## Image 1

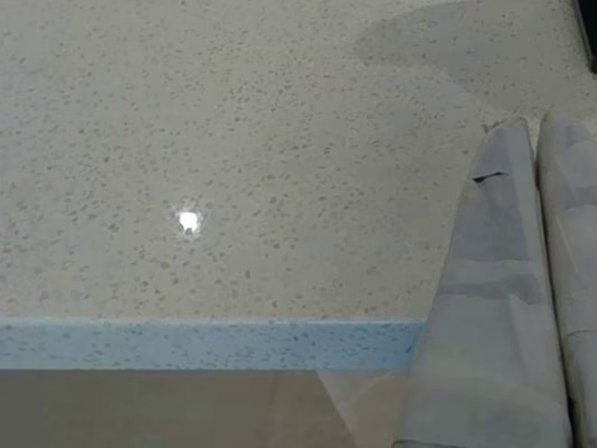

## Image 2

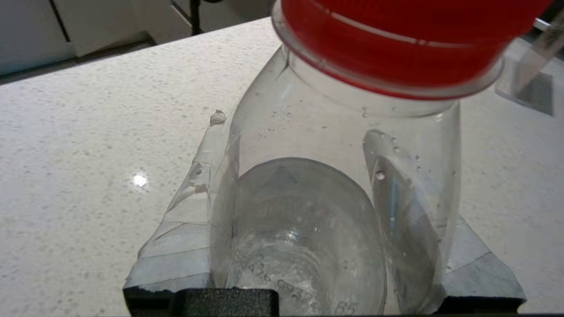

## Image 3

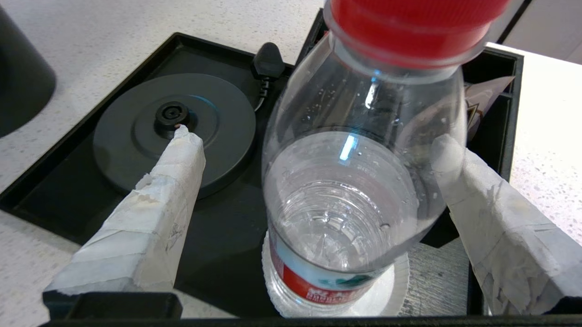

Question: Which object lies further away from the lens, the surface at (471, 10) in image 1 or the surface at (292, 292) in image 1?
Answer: surface at (471, 10) in image 1

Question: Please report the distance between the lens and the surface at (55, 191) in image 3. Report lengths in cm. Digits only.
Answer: 22

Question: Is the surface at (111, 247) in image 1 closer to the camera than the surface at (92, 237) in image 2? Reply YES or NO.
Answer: NO

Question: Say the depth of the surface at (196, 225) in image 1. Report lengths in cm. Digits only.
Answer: 38

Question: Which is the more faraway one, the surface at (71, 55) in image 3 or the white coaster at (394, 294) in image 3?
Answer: surface at (71, 55) in image 3

